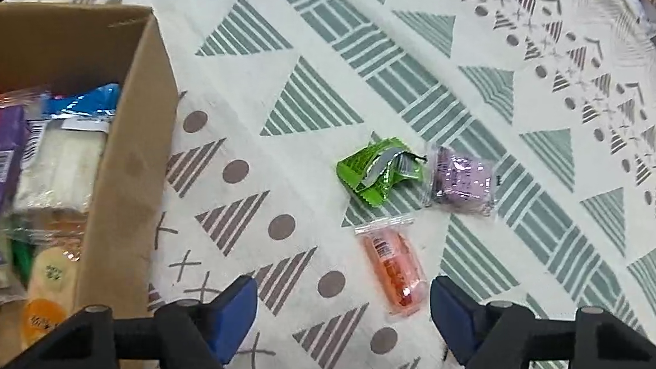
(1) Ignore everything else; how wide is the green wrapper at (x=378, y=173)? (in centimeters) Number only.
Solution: 3.2
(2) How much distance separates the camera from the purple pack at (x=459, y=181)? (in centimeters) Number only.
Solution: 28.9
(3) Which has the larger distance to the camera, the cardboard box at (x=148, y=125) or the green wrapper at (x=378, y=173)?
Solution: green wrapper
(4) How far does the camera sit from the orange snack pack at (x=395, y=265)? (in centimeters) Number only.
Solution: 25.8
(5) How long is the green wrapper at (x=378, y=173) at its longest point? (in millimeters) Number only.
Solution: 50
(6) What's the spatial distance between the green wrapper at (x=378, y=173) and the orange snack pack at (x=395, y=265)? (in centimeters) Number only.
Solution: 6.0
